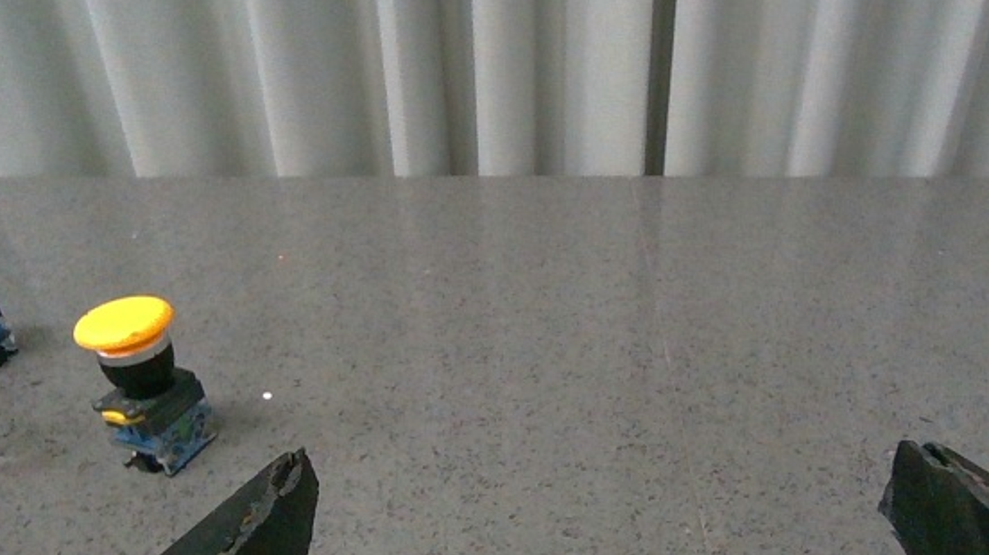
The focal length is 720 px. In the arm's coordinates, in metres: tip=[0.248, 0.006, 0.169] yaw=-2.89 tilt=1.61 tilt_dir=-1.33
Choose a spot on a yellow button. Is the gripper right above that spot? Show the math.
Yellow button: at (138, 382)
Going straight down, the gripper lands: below the picture
Offset right in the picture ≈ -0.179 m
Offset up in the picture ≈ 0.180 m
Picture right, in the arm's axes = (cos(yaw), sin(yaw)) = (cos(-2.89), sin(-2.89)) = (-0.969, -0.249)
Picture up, in the arm's axes = (-sin(yaw), cos(yaw)) = (0.249, -0.969)
Move = offset right * picture right + offset up * picture up = -0.179 * (-0.969, -0.249) + 0.180 * (0.249, -0.969) = (0.218, -0.130) m
Goal = tip + move = (0.248, 0.006) + (0.218, -0.130) = (0.466, -0.124) m
Length of the move = sqrt(0.218^2 + (-0.130)^2) = 0.254 m
Lined up (within 0.02 m)? 0.254 >= 0.02, so no
